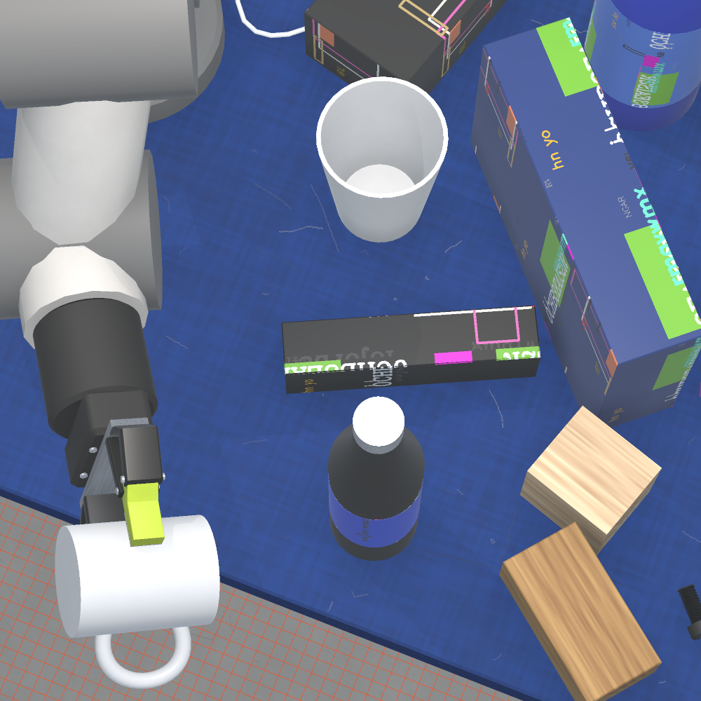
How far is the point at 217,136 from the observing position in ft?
5.124

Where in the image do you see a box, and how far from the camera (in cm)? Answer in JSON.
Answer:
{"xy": [582, 226], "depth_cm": 137.3}

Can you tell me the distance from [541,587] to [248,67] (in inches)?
17.48

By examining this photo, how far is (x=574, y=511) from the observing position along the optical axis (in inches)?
55.75

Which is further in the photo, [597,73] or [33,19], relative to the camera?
[597,73]

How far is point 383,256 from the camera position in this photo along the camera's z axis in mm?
1533

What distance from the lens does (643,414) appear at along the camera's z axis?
1.489 metres

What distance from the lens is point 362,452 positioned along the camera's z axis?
1.275 meters

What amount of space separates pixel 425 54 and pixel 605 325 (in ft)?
0.886

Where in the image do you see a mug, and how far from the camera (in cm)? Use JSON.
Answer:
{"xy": [137, 588], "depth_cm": 128.9}

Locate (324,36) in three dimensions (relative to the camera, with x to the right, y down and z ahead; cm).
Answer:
(-1.8, -22.2, 153.1)

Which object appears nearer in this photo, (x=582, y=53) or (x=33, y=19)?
(x=33, y=19)

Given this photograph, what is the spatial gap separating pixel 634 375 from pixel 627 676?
19.6 centimetres

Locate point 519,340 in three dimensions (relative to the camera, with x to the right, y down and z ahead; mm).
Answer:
(115, -7, 1466)

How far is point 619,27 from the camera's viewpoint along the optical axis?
1438mm

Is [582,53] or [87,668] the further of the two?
[87,668]

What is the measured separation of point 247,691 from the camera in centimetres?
212.8

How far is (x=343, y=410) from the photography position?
1497 mm

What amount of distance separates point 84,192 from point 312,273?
0.736 ft
